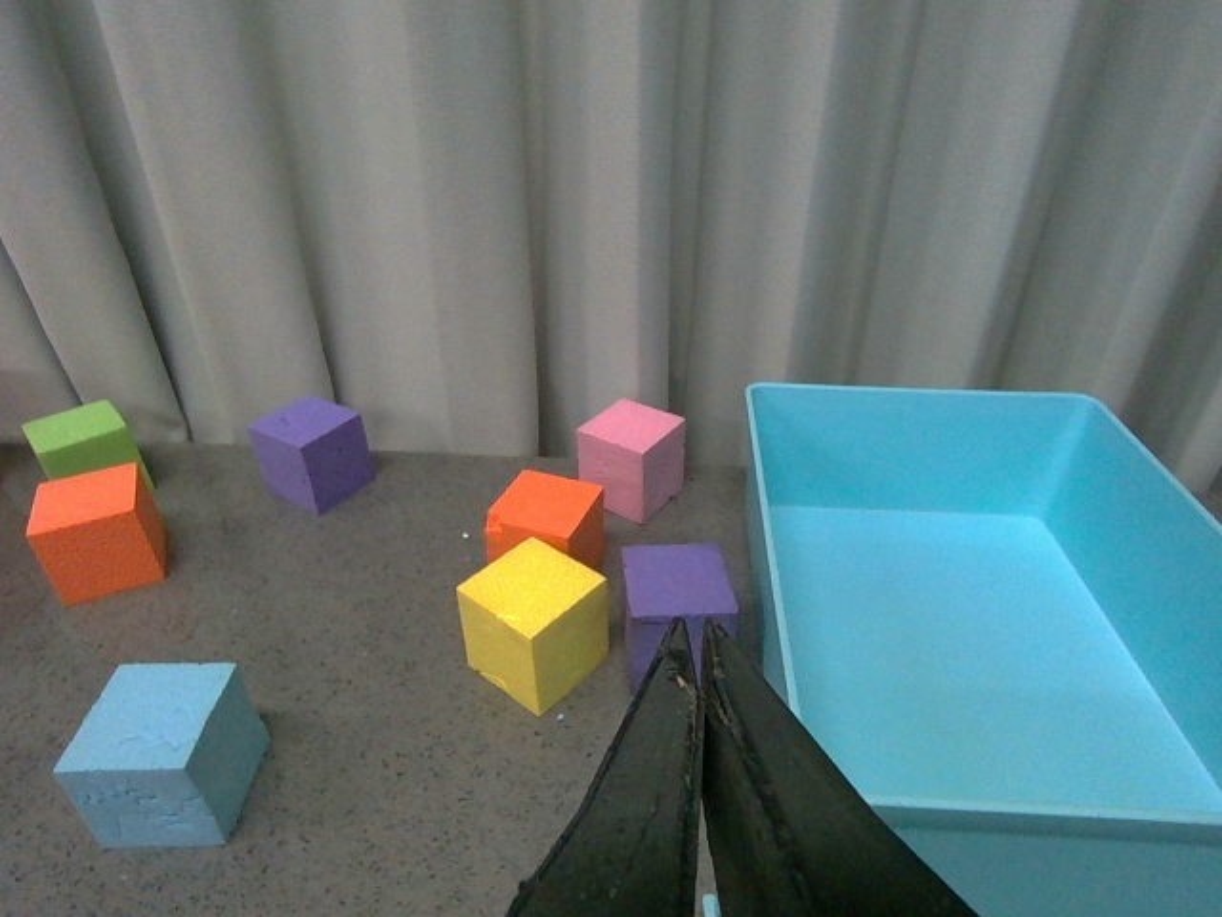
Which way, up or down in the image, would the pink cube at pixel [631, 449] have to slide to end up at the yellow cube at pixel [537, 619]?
down
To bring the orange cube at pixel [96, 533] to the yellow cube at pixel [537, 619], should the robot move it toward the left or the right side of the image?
right
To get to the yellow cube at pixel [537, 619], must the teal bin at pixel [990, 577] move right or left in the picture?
left
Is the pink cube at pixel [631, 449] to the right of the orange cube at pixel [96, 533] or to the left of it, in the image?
right
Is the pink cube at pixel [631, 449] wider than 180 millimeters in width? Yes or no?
no
